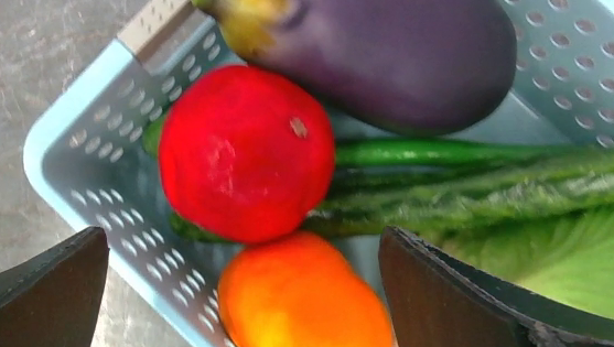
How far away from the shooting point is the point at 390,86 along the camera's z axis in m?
0.20

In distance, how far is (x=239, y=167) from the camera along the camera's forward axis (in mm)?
175

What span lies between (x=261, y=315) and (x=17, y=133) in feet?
0.59

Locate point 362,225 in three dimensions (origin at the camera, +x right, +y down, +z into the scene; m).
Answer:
(0.025, 0.024, 0.227)

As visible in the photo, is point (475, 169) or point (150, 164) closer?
point (475, 169)

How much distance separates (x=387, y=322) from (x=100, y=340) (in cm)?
15.8

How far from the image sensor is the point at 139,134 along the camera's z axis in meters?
0.24

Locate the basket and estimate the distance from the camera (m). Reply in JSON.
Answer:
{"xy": [81, 170], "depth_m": 0.204}

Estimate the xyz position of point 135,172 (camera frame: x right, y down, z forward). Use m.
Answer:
(-0.096, -0.001, 0.256)

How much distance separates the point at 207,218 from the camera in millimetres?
187

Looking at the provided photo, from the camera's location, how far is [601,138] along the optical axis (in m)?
0.26

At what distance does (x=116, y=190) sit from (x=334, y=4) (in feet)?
0.48

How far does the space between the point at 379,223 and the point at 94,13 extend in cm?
19.8

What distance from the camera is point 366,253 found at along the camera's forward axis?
256 millimetres

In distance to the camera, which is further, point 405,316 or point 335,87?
point 335,87

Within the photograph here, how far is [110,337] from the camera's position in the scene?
253 millimetres

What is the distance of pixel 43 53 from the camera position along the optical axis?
0.852ft

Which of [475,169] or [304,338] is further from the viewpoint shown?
[475,169]
